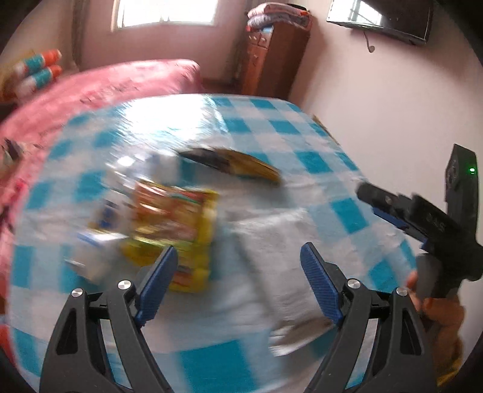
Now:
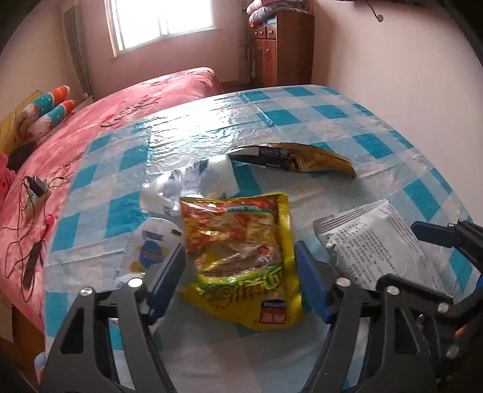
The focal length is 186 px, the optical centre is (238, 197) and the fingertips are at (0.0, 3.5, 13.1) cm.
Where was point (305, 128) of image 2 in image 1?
[253, 138]
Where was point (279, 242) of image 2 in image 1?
[198, 226]
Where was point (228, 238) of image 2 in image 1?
[163, 214]
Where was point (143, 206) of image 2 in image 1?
[106, 181]
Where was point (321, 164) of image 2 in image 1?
[250, 171]
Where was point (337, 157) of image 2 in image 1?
[267, 166]
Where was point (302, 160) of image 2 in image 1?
[235, 165]
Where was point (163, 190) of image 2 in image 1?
[122, 171]
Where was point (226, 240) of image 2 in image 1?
[160, 216]
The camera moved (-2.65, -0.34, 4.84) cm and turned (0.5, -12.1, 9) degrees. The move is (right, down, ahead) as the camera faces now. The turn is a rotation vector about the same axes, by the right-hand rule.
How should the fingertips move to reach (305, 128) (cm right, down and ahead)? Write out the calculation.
Match in image 1: (253, 138)
Lens distortion: too large to triangulate
Estimated depth ≈ 24.7 cm
Right of the camera ≈ 9.8 cm
Down from the camera ≈ -10.1 cm
From the fingertips = (right, down, depth) - fingertips = (9.8, -10.1, 24.7) - (0.0, 3.5, 13.1) = (9.8, -13.6, 11.6) cm
Would closing now pinch that exact spot? no
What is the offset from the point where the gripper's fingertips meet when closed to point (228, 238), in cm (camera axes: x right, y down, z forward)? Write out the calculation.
Match in image 1: (163, 214)
Lens distortion: too large to triangulate
Estimated depth ≈ 11.4 cm
Right of the camera = (x - centre x) * depth / focal length = (228 - 238) * 11.4 / 186 = -0.6 cm
Down from the camera = (y - centre y) * depth / focal length = (238 - 197) * 11.4 / 186 = 2.5 cm
From the fingertips = (right, down, depth) - fingertips = (-0.6, 2.5, 11.4) - (0.0, 3.5, 13.1) = (-0.6, -1.0, -1.7) cm
Would closing now pinch that exact spot? maybe
